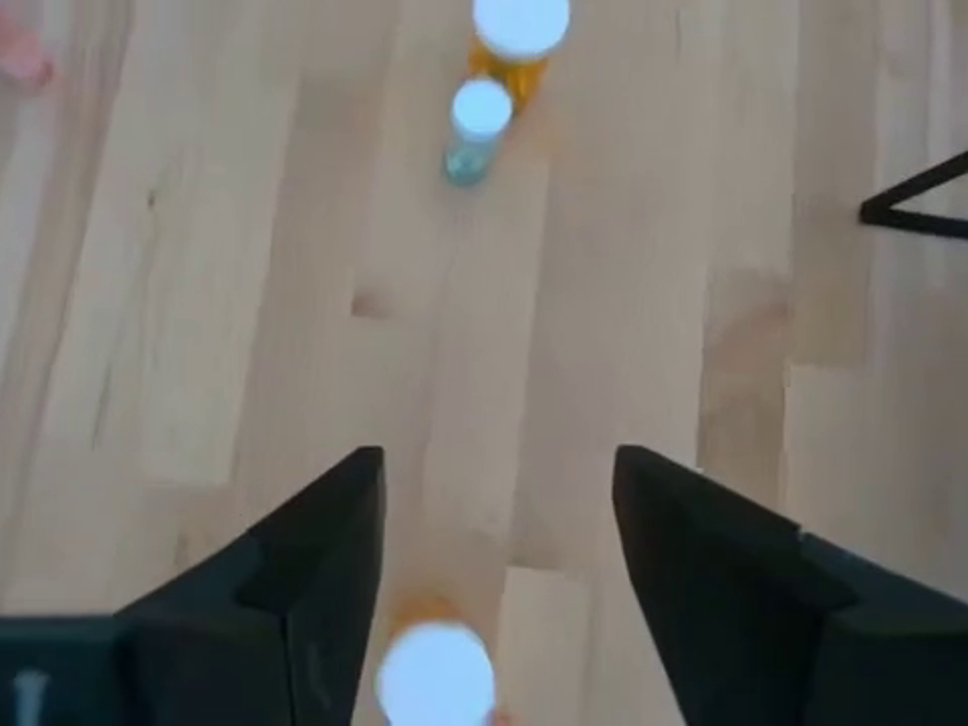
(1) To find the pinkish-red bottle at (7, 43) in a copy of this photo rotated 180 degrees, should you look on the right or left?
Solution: Right
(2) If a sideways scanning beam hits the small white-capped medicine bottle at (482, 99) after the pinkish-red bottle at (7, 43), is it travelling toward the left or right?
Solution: Right
